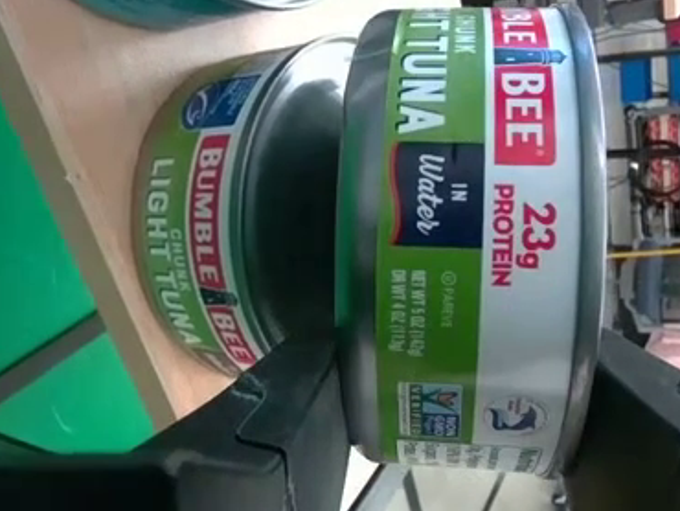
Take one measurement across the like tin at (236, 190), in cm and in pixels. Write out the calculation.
Real size ~ 6.7 cm
Endpoints: (221, 369), (249, 56)
Size in the image = sqrt((249 - 221)**2 + (369 - 56)**2) = 314 px
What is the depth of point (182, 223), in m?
0.114
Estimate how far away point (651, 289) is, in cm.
389.5
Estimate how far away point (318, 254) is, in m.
0.111
